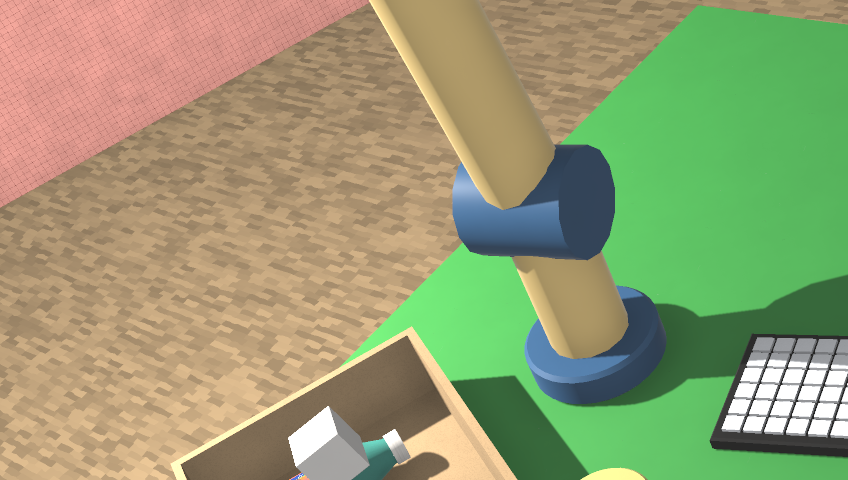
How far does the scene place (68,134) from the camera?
433.3 centimetres

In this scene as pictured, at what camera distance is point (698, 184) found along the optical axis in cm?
176.1

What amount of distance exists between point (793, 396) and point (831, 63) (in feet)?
1.685

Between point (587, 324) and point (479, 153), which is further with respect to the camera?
point (587, 324)

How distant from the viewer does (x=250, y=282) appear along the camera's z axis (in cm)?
366.9

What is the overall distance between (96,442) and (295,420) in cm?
190.2

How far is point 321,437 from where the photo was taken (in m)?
1.503

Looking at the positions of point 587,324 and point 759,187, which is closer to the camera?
point 587,324

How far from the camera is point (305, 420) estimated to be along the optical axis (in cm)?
162.6

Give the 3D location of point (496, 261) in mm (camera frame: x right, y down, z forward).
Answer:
(75, 22, 1788)

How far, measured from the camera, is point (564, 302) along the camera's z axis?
1.525 m

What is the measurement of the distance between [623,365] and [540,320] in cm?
8.8

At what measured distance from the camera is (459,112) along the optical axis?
1.390 metres

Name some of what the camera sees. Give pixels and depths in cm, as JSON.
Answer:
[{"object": "cube", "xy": [328, 448], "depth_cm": 149.7}]

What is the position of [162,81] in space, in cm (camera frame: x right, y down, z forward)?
(-66.4, -40.2, 436.0)

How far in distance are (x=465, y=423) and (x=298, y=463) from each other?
0.150 meters

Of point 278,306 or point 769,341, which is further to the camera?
point 278,306

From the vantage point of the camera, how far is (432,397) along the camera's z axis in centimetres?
165.3
